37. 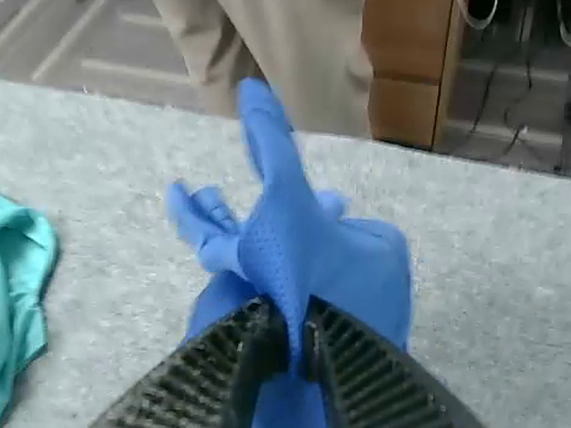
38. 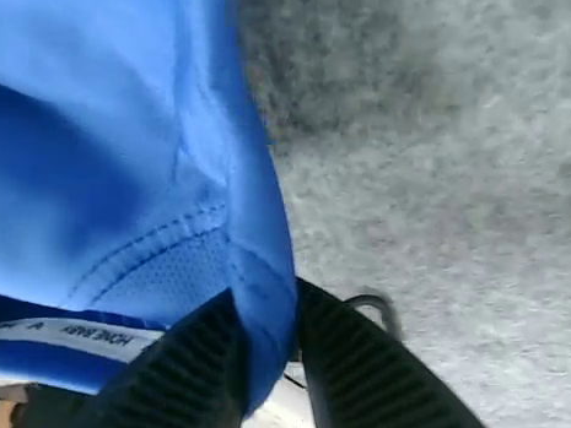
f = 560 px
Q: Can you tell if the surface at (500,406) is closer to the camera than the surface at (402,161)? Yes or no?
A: no
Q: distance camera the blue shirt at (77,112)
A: 146 millimetres
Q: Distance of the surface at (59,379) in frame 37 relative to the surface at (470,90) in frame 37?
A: 1119 millimetres
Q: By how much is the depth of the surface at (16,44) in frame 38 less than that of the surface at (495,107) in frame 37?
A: 1097 millimetres
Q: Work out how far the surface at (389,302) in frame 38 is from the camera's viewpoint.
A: 185 millimetres
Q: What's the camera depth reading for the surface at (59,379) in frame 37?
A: 410 millimetres
